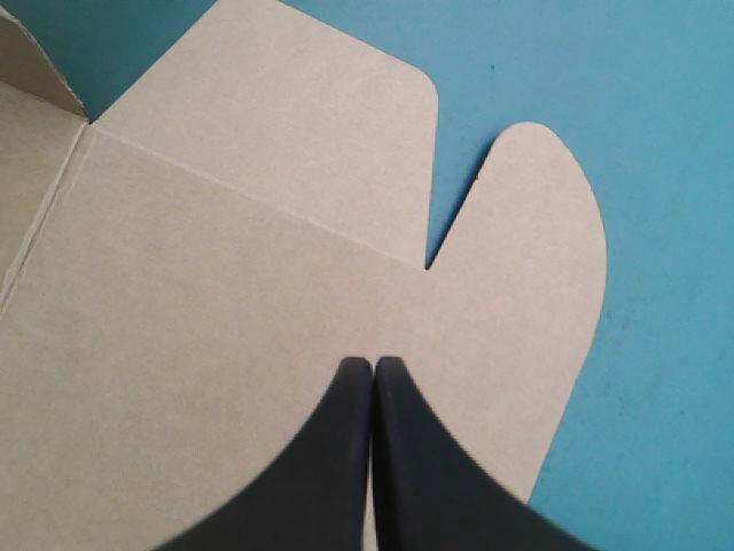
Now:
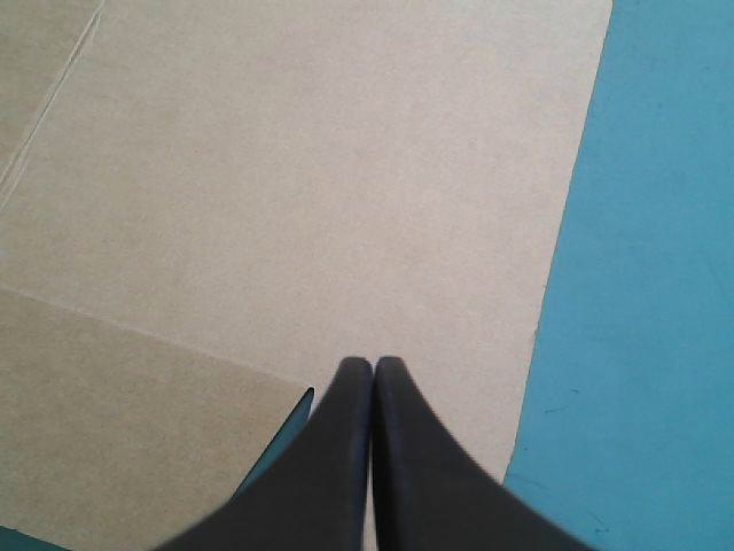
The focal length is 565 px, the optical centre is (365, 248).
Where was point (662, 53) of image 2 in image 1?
[640, 398]
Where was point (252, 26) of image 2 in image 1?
[181, 357]
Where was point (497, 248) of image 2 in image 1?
out of view
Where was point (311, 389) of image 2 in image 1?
out of view
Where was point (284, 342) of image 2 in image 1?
out of view
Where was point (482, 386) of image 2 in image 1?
out of view
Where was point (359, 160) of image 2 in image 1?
hidden
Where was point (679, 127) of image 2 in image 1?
[639, 490]
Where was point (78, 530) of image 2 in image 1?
out of view
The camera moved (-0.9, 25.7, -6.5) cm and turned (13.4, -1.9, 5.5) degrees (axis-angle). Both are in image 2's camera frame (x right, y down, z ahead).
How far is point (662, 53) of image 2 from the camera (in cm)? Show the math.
In image 1: (640, 398)
Lens distortion: small
Corrected for the turn = (640, 398) rotated by (-13.4, 1.9, -5.5) degrees = (712, 523)
Disparity in y = 523 - 53 = 470 px
Pixels from centre = 523 - 248 = 275 px
Depth = (focal length * move down - pixels from centre * move ahead) / disparity = (565 * 25.7 - 275 * (-6.5)) / 470 = (14520.5 - (-1787.5)) / 470 = 16308 / 470 = 34.7 cm
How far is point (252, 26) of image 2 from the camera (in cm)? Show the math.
In image 1: (181, 357)
Lens distortion: small
Corrected for the turn = (181, 357) rotated by (-13.4, 1.9, -5.5) degrees = (206, 519)
Disparity in y = 519 - 26 = 493 px
Pixels from centre = 519 - 248 = 271 px
Depth = (focal length * move down - pixels from centre * move ahead) / disparity = (565 * 25.7 - 271 * (-6.5)) / 493 = (14520.5 - (-1761.5)) / 493 = 16282 / 493 = 33.0 cm
